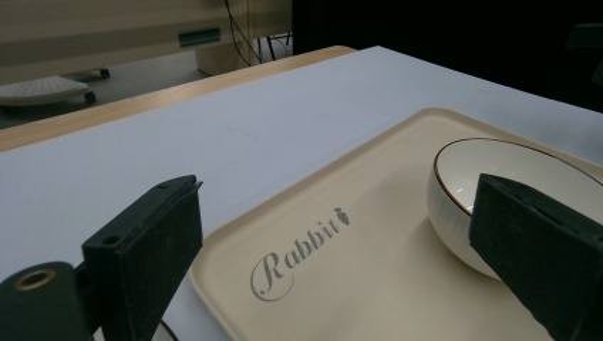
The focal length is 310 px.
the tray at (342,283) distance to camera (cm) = 20.8
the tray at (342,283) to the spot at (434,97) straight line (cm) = 36.6
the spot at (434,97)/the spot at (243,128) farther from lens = spot at (434,97)
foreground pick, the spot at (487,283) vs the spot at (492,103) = spot at (487,283)
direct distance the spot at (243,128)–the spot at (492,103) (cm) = 37.5
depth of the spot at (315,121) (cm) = 38.5
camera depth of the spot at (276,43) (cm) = 199.9
